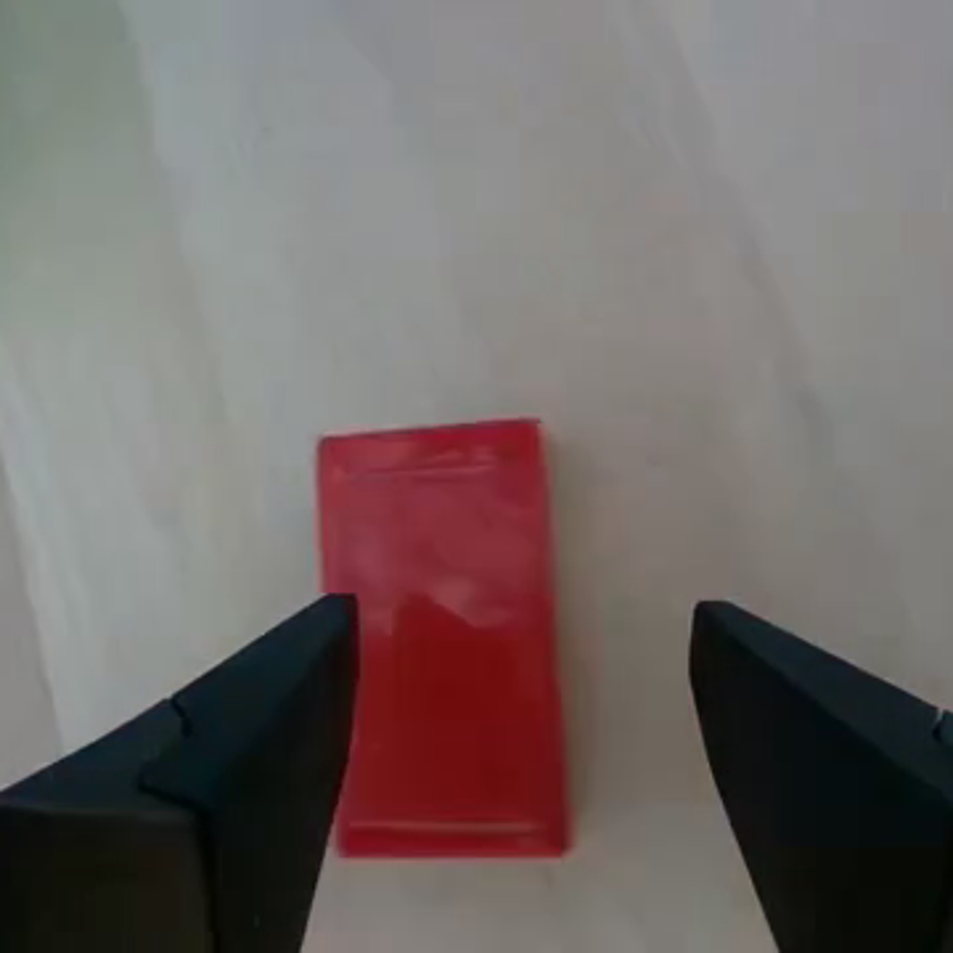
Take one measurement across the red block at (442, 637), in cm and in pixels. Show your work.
True span ≈ 6.0 cm
Edge pixels: (431, 431), (454, 856)
Apparent span = √((454 − 431)² + (856 − 431)²) = 426 px
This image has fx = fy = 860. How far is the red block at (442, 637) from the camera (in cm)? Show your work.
Depth = focal length × true span / apparent span = 860 × 6.0 / 426 = 12.1 cm
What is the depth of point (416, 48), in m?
0.154
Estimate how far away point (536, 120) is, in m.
0.147
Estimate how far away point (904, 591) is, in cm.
12.4
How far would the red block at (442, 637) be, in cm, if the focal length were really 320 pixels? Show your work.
Depth = focal length × true span / apparent span = 320 × 6.0 / 426 = 4.5 cm
